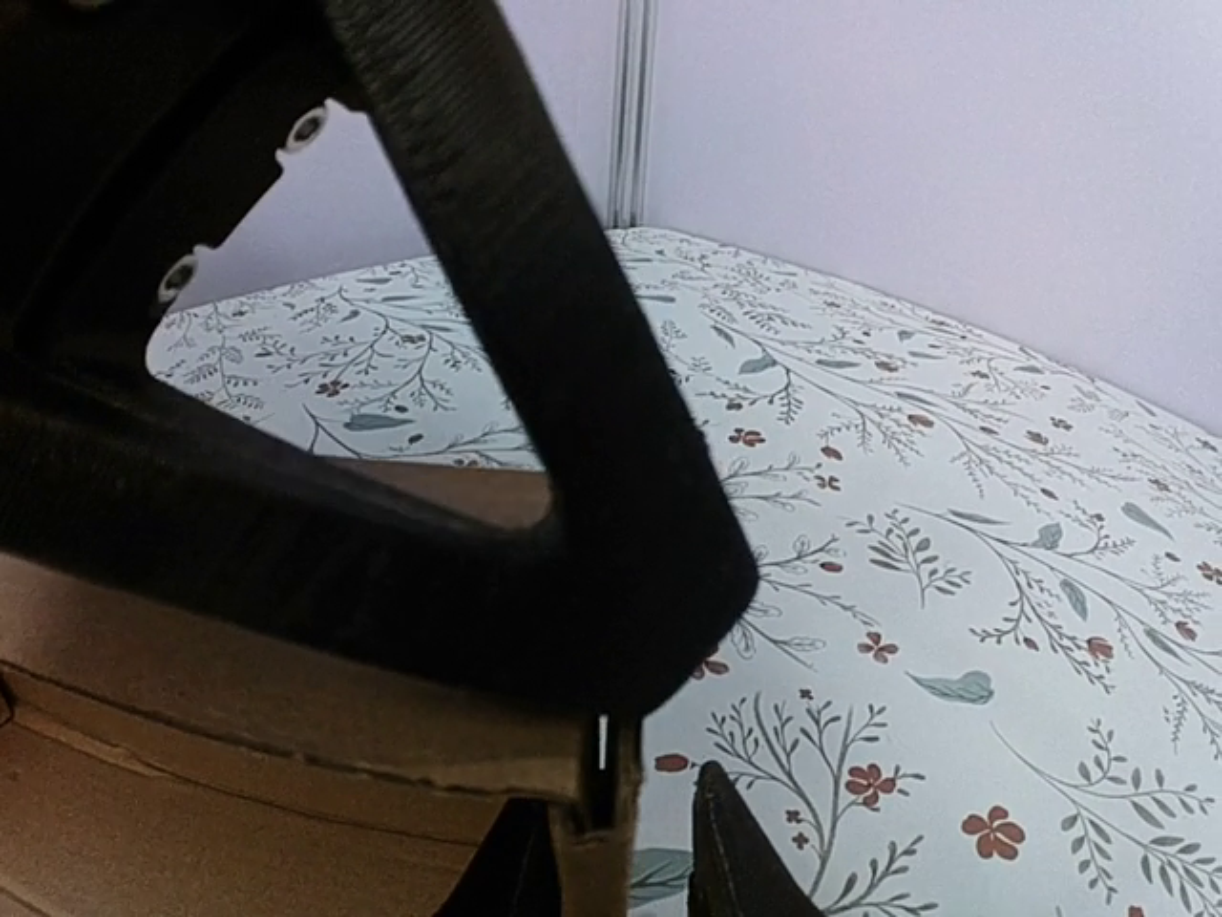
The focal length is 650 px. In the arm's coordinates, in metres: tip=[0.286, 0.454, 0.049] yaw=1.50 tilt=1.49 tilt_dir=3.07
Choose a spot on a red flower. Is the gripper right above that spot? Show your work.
Red flower: pixel (999, 839)
Spot straight below the gripper: (612, 892)
Gap right in the image ≈ 0.095 m
Gap up in the image ≈ 0.003 m
Image right, in the arm's axes = (cos(yaw), sin(yaw)) = (cos(1.50), sin(1.50)) = (0.071, 0.997)
Image up, in the arm's axes = (-sin(yaw), cos(yaw)) = (-0.997, 0.071)
Move = gap right · image right + gap up · image up = 0.095 · (0.071, 0.997) + 0.003 · (-0.997, 0.071) = (0.004, 0.095) m
Goal = tip + move = (0.286, 0.454) + (0.004, 0.095) = (0.290, 0.549) m
Distance to move = √(0.004² + 0.095²) = 0.095 m
Lined up (within 0.02 m)? 0.095 ≥ 0.02, so no
